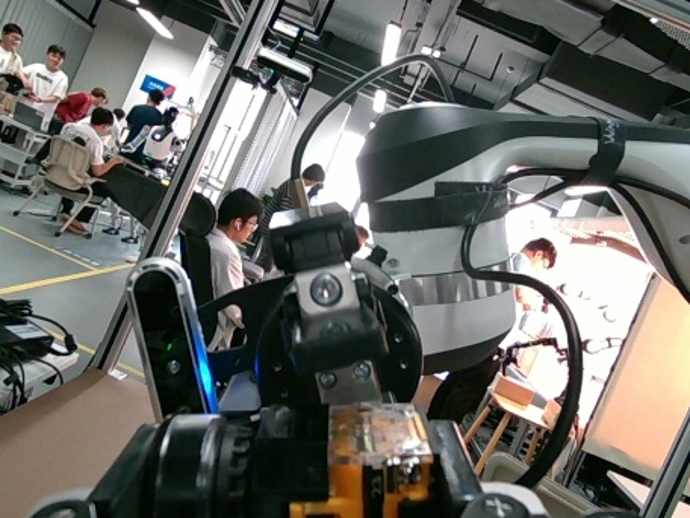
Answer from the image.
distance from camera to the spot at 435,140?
The camera is 14.3 in from the spot at 435,140.
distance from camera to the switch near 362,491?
The camera is 5.1 in from the switch near 362,491.
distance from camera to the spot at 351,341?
The camera is 6.6 in from the spot at 351,341.
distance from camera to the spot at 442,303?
The camera is 14.5 in from the spot at 442,303.
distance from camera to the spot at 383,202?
The camera is 14.8 in from the spot at 383,202.
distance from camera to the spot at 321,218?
The camera is 6.9 in from the spot at 321,218.
